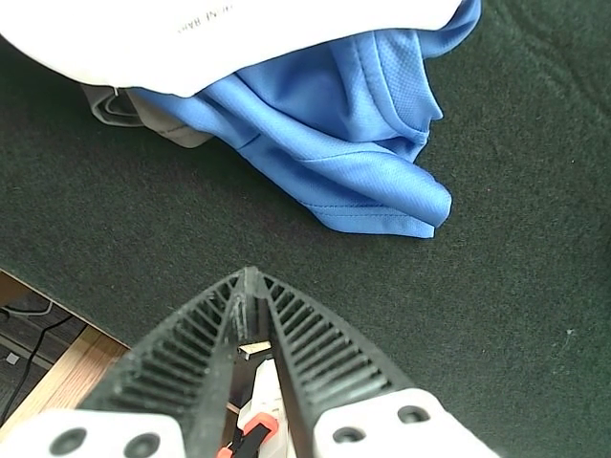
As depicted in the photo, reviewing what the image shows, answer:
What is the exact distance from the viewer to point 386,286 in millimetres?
298

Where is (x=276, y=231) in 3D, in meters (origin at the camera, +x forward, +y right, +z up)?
(0.278, -0.018, -0.002)

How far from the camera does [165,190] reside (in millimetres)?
267

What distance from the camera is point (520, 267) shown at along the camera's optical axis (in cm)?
29.6

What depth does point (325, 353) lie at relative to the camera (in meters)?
0.097

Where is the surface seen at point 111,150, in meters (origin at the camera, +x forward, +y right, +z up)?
(0.264, -0.119, 0.048)

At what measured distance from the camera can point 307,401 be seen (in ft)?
0.285

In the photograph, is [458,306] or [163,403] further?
[458,306]

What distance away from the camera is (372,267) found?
295 millimetres

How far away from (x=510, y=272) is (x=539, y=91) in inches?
4.59

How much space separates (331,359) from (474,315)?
0.784 ft

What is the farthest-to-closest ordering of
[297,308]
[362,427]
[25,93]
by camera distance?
[25,93]
[297,308]
[362,427]

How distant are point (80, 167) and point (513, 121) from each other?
0.271m

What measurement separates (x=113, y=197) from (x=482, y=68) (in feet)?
0.788

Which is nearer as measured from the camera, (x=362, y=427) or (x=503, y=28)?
(x=362, y=427)

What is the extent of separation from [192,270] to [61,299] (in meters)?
0.096

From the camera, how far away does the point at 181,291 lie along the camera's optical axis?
285 mm

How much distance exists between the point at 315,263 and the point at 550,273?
6.19 inches

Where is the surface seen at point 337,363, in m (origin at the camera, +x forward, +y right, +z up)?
(0.094, 0.007, -0.029)

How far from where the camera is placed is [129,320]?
0.965 ft

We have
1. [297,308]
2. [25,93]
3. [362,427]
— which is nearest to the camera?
[362,427]

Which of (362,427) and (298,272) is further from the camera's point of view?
(298,272)

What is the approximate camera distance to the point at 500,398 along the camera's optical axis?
31.9 cm
